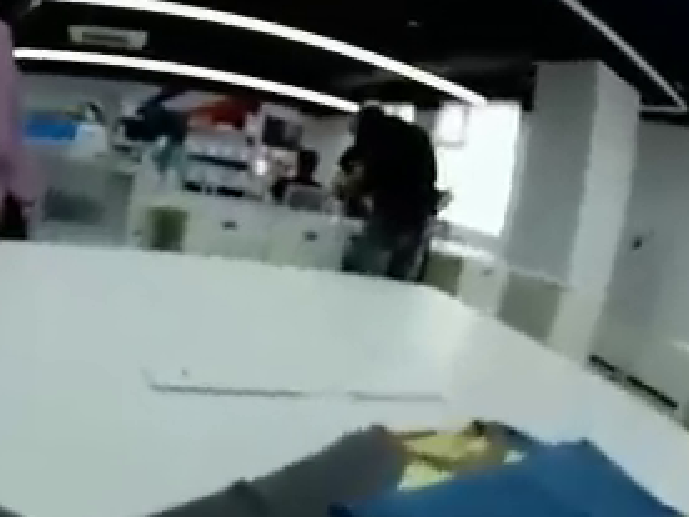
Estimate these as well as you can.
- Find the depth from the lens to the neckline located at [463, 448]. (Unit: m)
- 0.40 m
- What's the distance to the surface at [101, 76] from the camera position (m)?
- 5.58 m
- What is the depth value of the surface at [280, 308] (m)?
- 0.72 m
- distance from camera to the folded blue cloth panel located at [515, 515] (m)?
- 0.31 m
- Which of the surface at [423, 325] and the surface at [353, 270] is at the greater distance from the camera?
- the surface at [353, 270]
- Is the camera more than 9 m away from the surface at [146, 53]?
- no
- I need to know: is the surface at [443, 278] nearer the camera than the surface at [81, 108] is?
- yes
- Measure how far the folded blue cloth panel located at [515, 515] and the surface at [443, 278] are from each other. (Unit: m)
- 2.73 m
